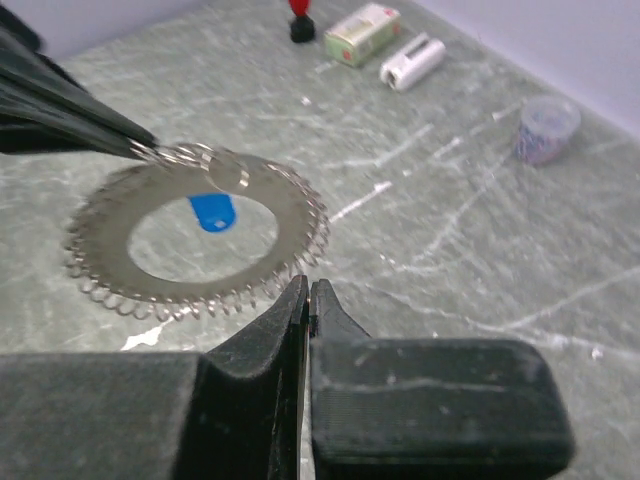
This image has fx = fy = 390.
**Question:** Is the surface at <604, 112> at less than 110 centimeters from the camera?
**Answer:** Yep

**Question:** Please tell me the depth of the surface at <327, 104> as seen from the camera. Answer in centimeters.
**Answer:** 53.3 centimeters

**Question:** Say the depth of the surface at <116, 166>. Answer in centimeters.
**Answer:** 48.9 centimeters

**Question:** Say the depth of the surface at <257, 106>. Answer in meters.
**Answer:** 0.536 meters

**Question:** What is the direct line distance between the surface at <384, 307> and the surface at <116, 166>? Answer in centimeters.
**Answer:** 37.2 centimeters

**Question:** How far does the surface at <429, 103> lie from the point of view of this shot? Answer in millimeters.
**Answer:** 525 millimeters

